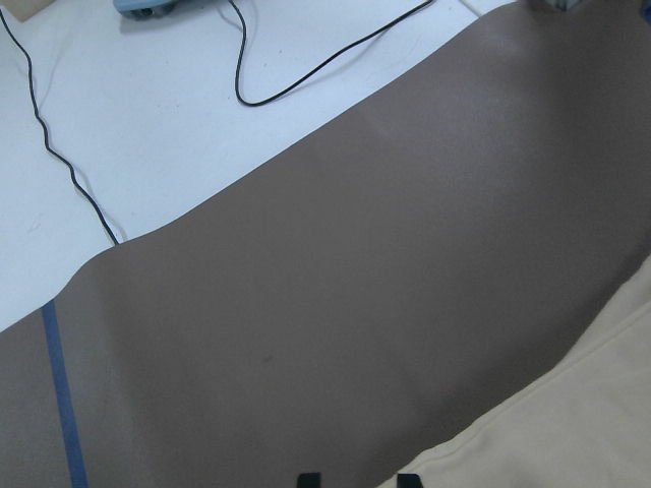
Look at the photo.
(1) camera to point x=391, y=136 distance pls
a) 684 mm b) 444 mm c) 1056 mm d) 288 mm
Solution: d)
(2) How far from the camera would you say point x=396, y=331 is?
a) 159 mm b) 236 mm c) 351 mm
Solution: b)
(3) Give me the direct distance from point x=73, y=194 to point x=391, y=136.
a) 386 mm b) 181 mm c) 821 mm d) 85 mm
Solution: a)
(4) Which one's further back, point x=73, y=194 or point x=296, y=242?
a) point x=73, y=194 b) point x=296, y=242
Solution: a)
